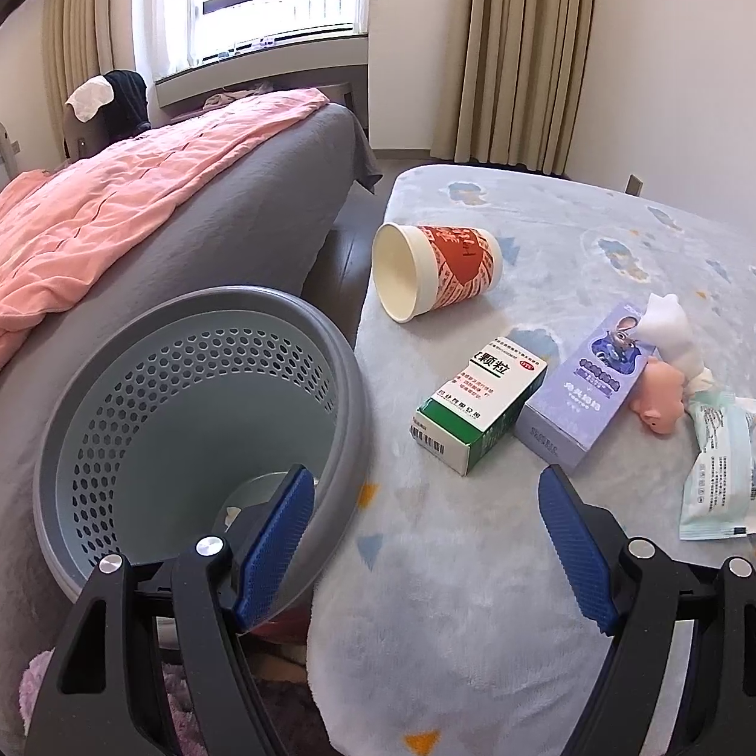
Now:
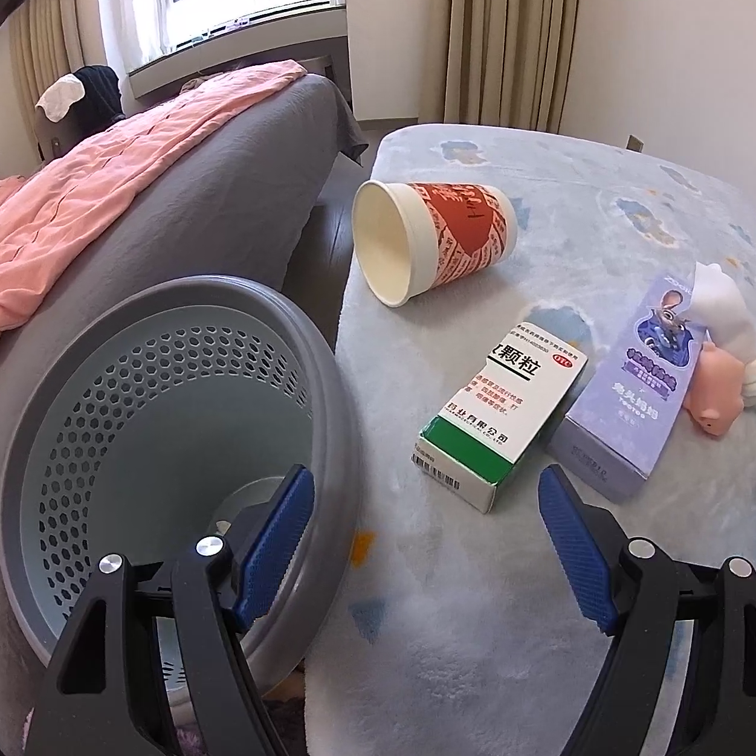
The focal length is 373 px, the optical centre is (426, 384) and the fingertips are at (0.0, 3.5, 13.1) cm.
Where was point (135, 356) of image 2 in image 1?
[175, 349]
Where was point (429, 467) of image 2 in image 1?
[423, 435]
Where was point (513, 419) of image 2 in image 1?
[485, 403]
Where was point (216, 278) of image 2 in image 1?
[253, 289]
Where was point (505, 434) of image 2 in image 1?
[478, 412]
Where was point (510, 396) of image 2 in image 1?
[484, 387]
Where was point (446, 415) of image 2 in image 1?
[436, 398]
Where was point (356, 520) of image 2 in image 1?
[365, 475]
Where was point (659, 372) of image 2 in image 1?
[605, 377]
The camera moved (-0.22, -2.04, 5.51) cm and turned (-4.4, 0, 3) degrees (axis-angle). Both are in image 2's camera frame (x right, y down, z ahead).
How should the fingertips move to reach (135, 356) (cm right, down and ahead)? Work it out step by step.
Same point in image 1: (175, 349)
Lens distortion: too large to triangulate
Estimated depth ≈ 22.4 cm
Right of the camera ≈ -22.7 cm
Down from the camera ≈ -2.2 cm
From the fingertips = (right, down, depth) - fingertips = (-22.7, -2.2, 22.4) - (0.0, 3.5, 13.1) = (-22.7, -5.7, 9.3) cm
If I closed now, would that point be between the fingertips? no
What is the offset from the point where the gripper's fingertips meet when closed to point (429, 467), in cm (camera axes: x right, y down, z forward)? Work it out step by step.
Same point in image 1: (423, 435)
Lens distortion: small
With the camera's turn undone = (423, 435) rotated by (4.4, 0, -3) degrees = (425, 406)
Disparity in y = 406 - 467 = -61 px
Pixels from centre = 406 - 384 = 22 px
Depth = (focal length × move down - pixels from centre × move ahead) / disparity = (373 × (-2.04) - 22 × 5.51) / (-61) = (-760.92 - 121.22) / (-61) = -882.14 / (-61) = 14.5 cm
Right of the camera = (x - centre x) × depth / focal length = (429 - 426) × 14.5 / 373 = 0.1 cm
Down from the camera = (y - centre y) × depth / focal length = (467 - 384) × 14.5 / 373 = 3.2 cm
From the fingertips = (right, down, depth) - fingertips = (0.1, 3.2, 14.5) - (0.0, 3.5, 13.1) = (0.1, -0.3, 1.4) cm
If I closed now, would that point be between the fingertips? maybe
